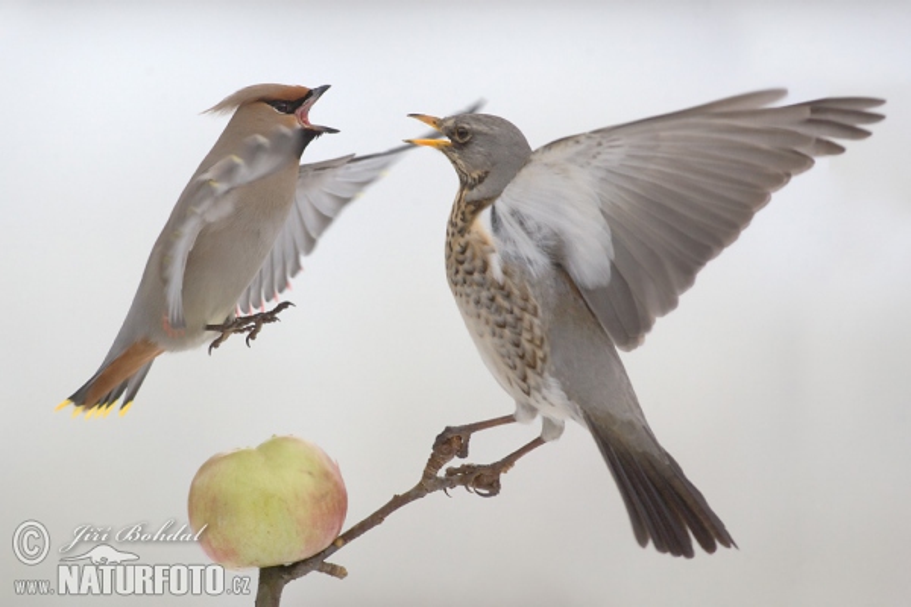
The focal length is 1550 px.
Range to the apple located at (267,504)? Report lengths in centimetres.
Roughly 67.5 cm from the viewpoint.
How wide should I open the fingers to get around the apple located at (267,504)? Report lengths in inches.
Looks like 2.7 in.
